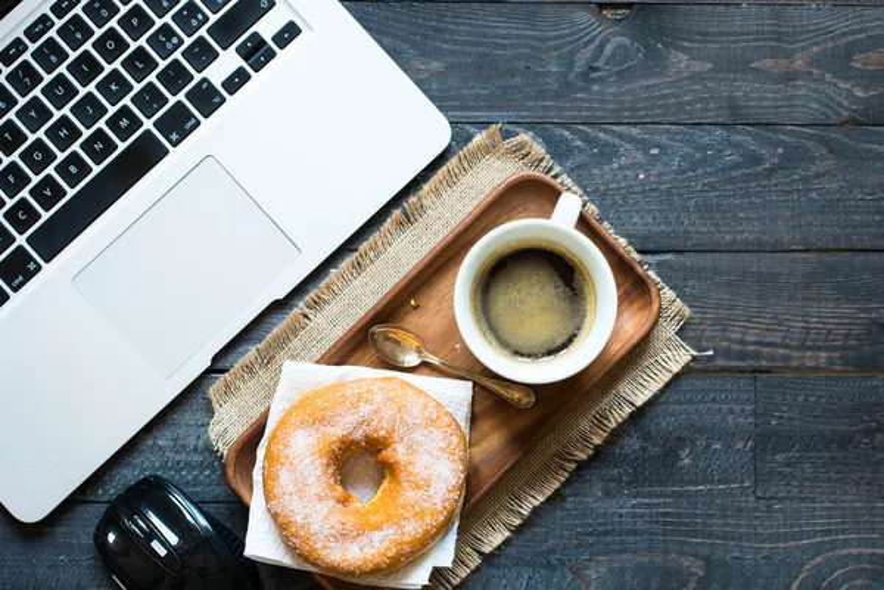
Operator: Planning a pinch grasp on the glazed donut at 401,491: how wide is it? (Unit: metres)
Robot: 0.113 m
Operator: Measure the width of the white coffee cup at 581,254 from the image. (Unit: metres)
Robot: 0.088 m
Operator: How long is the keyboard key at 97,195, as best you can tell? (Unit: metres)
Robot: 0.090 m
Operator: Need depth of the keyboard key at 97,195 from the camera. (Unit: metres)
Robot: 0.729 m
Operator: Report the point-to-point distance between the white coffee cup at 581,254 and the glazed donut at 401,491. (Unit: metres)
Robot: 0.161 m
